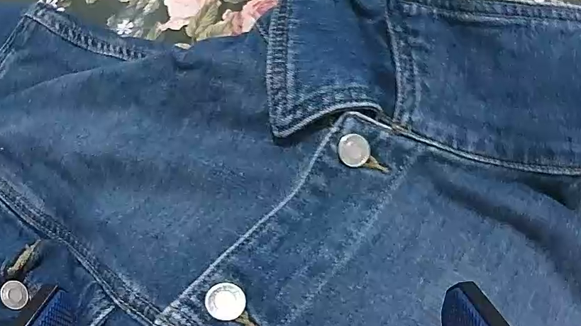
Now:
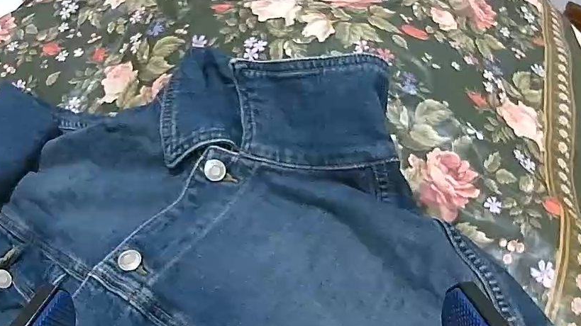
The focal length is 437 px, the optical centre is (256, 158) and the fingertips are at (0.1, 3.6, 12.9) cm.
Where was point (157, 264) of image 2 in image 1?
[274, 313]
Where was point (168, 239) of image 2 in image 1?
[289, 266]
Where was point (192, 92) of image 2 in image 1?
[318, 24]
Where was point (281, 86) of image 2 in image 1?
[464, 34]
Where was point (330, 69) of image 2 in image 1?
[540, 22]
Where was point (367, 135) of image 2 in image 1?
out of view
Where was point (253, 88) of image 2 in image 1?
[417, 31]
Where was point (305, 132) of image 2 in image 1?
[497, 110]
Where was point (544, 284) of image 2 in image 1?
out of view
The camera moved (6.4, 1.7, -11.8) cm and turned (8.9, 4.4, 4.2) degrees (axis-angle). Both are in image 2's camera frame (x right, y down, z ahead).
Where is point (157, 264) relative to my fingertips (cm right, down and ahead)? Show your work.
Match in image 1: (274, 313)
Lens distortion: small
Without the rotation = (274, 313) rotated by (-8.9, -4.4, -4.2) degrees = (255, 394)
Shift in y = 394 - 264 = 130 px
Pixels from centre = 394 - 158 = 236 px
Depth = (focal length * move down - pixels from centre * move ahead) / shift = (437 * 1.7 - 236 * (-11.8)) / 130 = (742.9 - (-2784.8)) / 130 = 3527.7 / 130 = 27.1 cm
Right of the camera ~ -6.4 cm
Down from the camera ~ 6.8 cm
Offset = (right, down, depth) - fingertips = (-6.4, 6.8, 27.1) - (0.1, 3.6, 12.9) = (-6.5, 3.2, 14.2) cm
Is that point where the fingertips would close? no
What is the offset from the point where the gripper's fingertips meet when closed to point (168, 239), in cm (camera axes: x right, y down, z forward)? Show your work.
Match in image 1: (289, 266)
Lens distortion: small
Without the rotation = (289, 266) rotated by (-8.9, -4.4, -4.2) degrees = (267, 339)
Shift in y = 339 - 239 = 100 px
Pixels from centre = 339 - 158 = 181 px
Depth = (focal length * move down - pixels from centre * move ahead) / shift = (437 * 1.7 - 181 * (-11.8)) / 100 = (742.9 - (-2135.8)) / 100 = 2878.7 / 100 = 28.8 cm
Right of the camera ~ -6.0 cm
Down from the camera ~ 5.4 cm
Offset = (right, down, depth) - fingertips = (-6.0, 5.4, 28.8) - (0.1, 3.6, 12.9) = (-6.1, 1.8, 15.9) cm
Is that point where the fingertips would close? no
